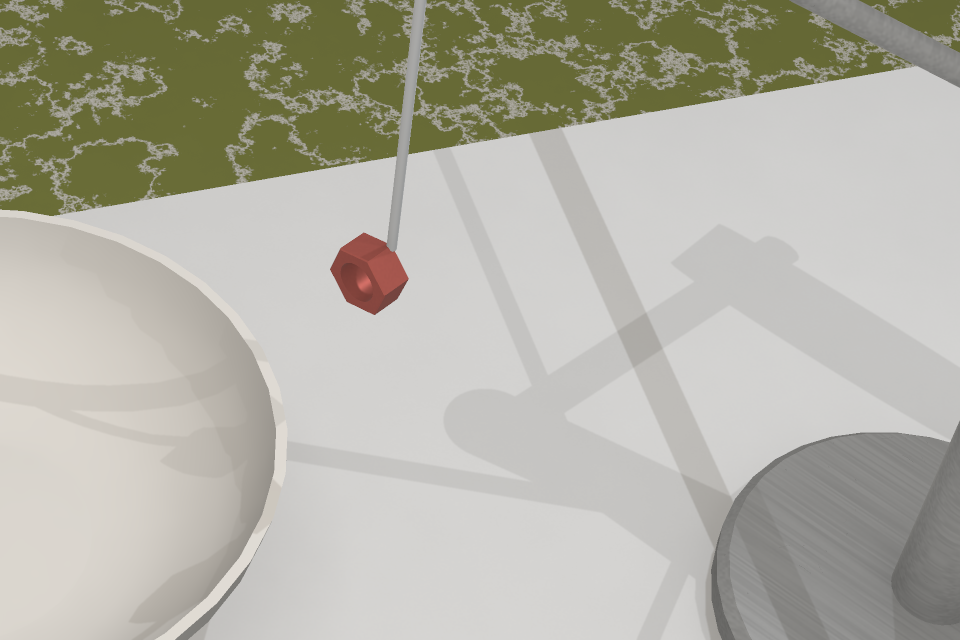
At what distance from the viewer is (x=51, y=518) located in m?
0.541

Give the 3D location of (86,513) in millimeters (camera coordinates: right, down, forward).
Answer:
(-110, 54, 544)

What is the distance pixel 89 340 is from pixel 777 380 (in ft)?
0.702

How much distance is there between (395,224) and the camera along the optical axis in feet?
1.511

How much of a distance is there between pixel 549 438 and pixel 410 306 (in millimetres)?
67

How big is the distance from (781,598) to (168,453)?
17.6 cm

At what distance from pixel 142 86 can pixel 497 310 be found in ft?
3.619

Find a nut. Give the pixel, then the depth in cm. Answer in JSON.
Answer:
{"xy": [369, 273], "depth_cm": 46.4}

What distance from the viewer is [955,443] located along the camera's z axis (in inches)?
19.79

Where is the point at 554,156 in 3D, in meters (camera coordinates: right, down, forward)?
(0.026, -0.057, 0.681)

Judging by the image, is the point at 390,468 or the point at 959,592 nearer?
the point at 959,592

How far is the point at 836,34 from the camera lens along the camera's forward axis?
1.841 metres

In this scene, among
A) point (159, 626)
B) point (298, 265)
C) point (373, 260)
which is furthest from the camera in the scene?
point (298, 265)

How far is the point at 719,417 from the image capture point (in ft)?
1.979

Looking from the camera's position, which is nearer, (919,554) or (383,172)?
(919,554)

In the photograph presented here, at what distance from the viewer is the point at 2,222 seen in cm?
56.2

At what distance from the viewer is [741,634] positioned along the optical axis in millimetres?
530

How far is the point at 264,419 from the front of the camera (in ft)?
1.729
